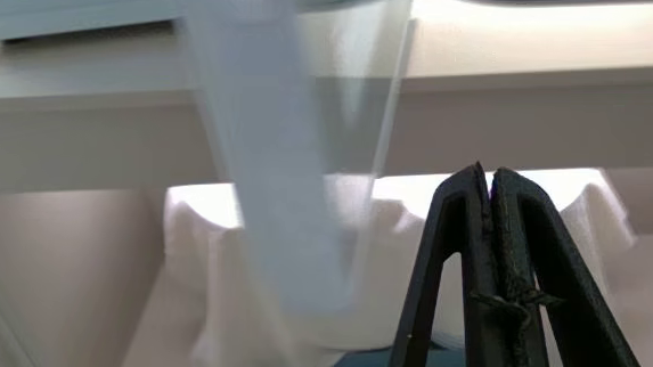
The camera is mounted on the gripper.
**The surface at <9, 171>: more than 200 cm from the lens or not? Return a boolean.**
False

**The surface at <413, 226> or the surface at <531, 57>: which one is nearer the camera?**
The surface at <531, 57>, I think.

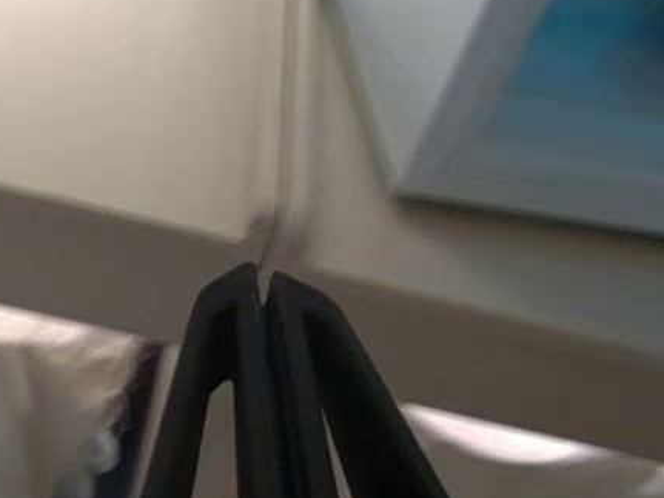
**The surface at <475, 491>: more than 200 cm from the lens or not? Return a boolean.**
False

**The surface at <430, 238> or the surface at <54, 338>: which one is nearer the camera?**
The surface at <430, 238>, I think.

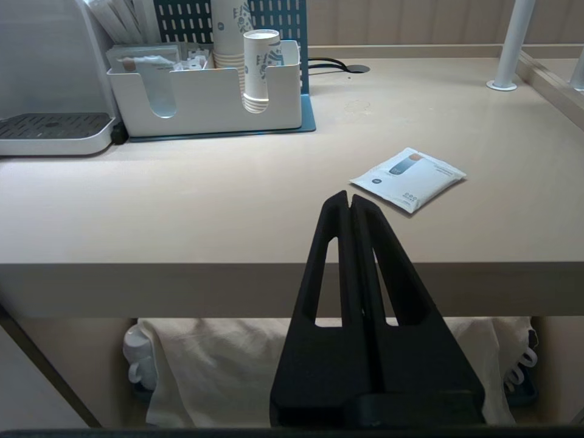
**The surface at <231, 315>: more than 100 cm from the lens or not? Return a boolean.**
False

**The surface at <440, 261> or the surface at <85, 127>: which one is nearer the camera?**
The surface at <440, 261>, I think.

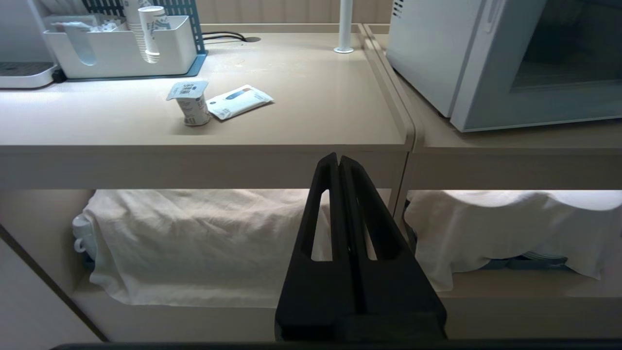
**The surface at <158, 322>: more than 44 cm from the lens or not? Return a boolean.**
True

**The surface at <295, 145> or the surface at <124, 323>: which one is nearer the camera?**
The surface at <295, 145>, I think.

